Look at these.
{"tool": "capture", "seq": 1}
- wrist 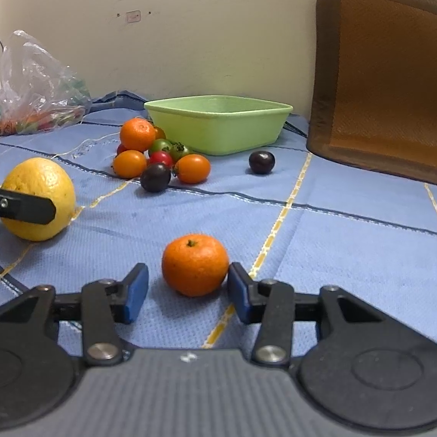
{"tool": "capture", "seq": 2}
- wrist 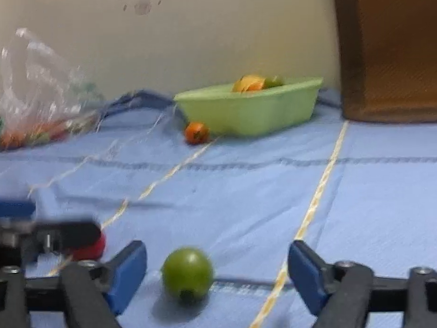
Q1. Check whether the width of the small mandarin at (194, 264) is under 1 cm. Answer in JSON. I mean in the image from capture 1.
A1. {"result": false}

